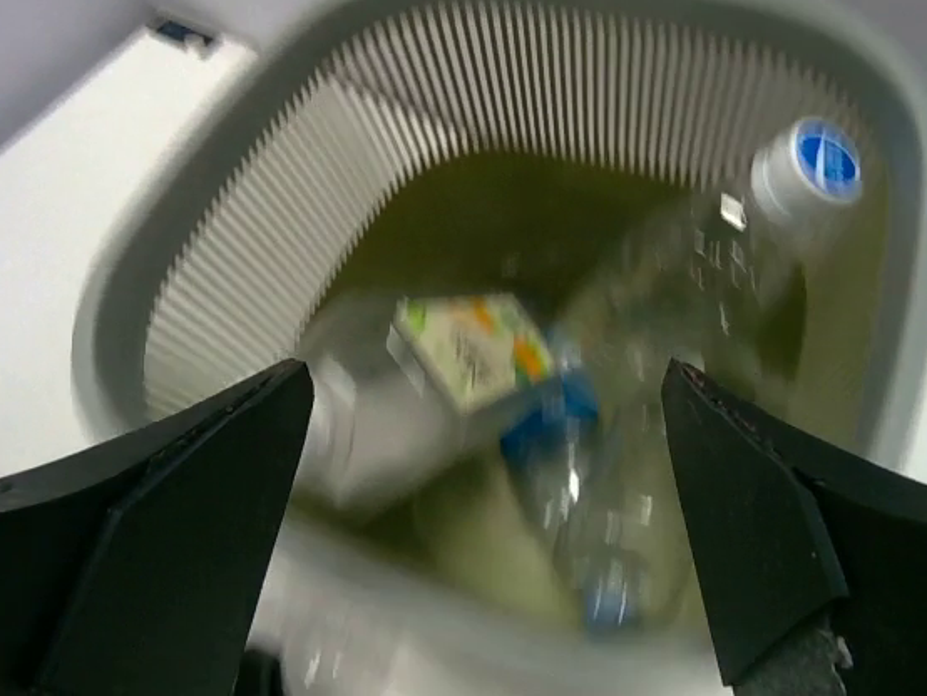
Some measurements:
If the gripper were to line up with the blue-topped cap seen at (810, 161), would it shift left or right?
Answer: right
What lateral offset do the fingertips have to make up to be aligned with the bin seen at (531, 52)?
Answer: right 1.3 cm
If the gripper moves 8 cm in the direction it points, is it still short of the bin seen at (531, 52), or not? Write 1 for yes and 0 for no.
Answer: 1
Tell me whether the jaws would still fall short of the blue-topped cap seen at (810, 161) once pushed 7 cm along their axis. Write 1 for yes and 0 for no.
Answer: 1
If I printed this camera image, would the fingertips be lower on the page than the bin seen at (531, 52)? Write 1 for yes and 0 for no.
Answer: 1
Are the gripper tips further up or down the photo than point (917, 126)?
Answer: down
